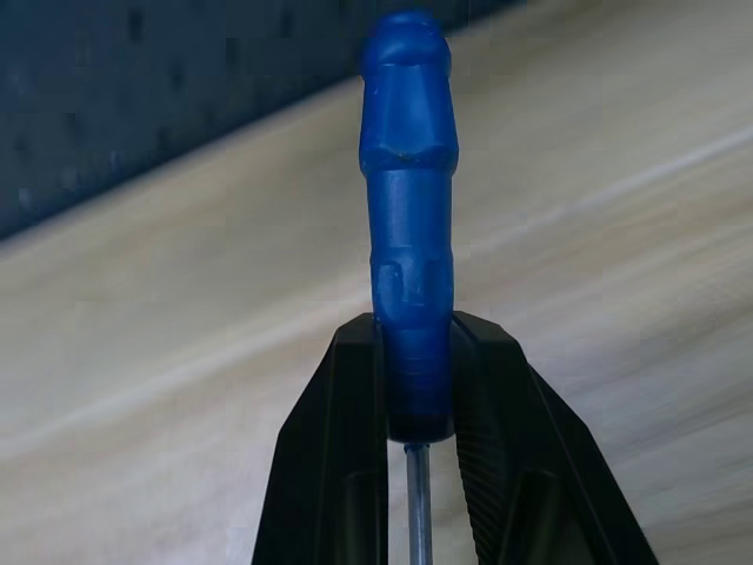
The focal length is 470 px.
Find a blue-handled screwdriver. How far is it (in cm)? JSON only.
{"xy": [407, 224], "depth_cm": 9.2}
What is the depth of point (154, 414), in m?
0.20
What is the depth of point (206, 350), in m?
0.20
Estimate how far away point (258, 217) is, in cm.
21.2
